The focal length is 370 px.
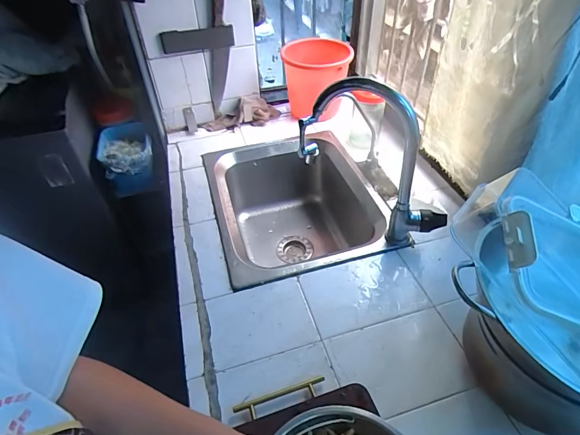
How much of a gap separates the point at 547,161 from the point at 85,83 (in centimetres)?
129.5

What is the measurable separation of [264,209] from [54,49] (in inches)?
32.86

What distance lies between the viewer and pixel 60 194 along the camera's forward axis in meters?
1.110

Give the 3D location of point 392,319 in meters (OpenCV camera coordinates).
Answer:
(0.187, 0.186, 0.684)

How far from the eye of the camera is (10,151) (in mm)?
1009

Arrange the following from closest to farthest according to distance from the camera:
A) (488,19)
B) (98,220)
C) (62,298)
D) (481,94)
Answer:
(62,298)
(488,19)
(481,94)
(98,220)

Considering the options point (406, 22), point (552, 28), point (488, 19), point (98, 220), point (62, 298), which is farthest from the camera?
point (98, 220)

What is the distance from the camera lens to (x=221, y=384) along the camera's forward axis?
609mm

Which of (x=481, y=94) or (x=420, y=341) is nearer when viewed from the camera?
(x=420, y=341)

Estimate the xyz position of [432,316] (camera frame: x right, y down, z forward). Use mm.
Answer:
(261, 181, 685)

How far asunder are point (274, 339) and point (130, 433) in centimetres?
32.7

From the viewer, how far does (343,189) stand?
1.125 meters

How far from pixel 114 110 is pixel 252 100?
1.544 feet

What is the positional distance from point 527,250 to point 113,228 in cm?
118.7

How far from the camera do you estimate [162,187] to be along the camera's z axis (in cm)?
121.4

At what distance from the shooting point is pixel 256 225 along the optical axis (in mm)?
1138

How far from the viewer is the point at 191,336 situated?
677mm

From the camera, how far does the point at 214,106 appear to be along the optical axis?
3.731 ft

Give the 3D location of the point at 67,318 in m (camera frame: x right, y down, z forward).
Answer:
(-0.212, 0.097, 0.358)

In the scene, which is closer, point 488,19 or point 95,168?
point 488,19

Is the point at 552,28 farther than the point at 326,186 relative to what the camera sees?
No

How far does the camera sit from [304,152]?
730 mm

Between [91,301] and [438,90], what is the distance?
2.582ft
